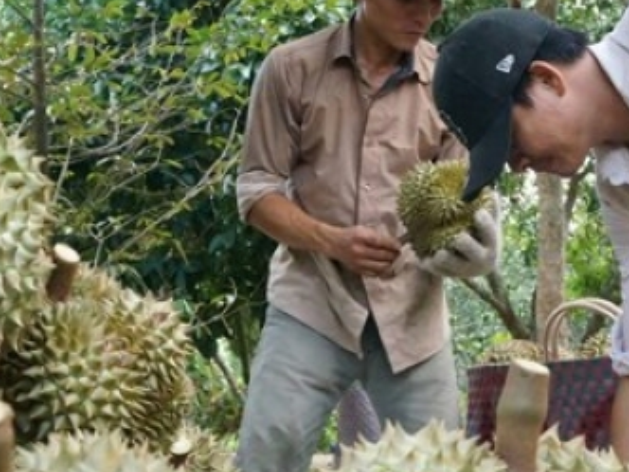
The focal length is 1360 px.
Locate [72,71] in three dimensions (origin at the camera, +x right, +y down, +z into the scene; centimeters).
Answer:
(-98, -67, 556)

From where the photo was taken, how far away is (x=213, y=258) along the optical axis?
7.63 m

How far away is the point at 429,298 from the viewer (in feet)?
10.3

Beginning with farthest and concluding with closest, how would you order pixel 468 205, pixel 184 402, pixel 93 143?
pixel 93 143
pixel 468 205
pixel 184 402

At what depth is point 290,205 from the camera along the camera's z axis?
3.07 meters

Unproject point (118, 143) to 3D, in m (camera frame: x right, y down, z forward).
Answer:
(-0.80, -0.38, 5.56)

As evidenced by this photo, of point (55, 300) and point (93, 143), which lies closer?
point (55, 300)

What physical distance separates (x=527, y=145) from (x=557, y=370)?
3.02 feet

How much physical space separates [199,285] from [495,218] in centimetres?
500

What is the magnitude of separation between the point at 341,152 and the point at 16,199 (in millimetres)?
1879

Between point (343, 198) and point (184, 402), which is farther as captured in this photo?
point (343, 198)

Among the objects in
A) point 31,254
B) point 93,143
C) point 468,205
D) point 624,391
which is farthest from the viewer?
point 93,143

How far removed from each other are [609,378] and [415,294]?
23.1 inches

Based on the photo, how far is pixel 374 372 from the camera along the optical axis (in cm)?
317

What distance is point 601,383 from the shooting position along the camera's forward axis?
265 cm

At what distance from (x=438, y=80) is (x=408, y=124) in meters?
1.24

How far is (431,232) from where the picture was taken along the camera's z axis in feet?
9.59

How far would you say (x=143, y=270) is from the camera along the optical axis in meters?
7.68

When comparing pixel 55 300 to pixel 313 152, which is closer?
pixel 55 300

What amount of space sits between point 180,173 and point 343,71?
4248 mm

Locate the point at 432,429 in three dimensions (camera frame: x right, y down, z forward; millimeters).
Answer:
(94, 153, 1076)

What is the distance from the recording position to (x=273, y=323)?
3.16m

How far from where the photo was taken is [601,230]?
936 centimetres
